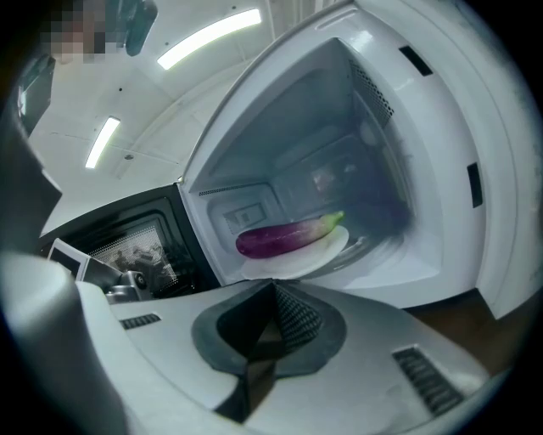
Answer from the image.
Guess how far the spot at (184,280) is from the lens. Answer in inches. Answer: 7.3
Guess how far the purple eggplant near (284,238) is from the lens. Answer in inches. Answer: 6.3
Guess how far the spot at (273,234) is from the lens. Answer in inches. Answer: 6.6
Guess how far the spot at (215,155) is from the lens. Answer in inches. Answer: 5.7
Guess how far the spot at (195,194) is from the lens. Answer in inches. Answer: 8.5
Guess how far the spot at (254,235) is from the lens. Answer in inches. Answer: 7.0
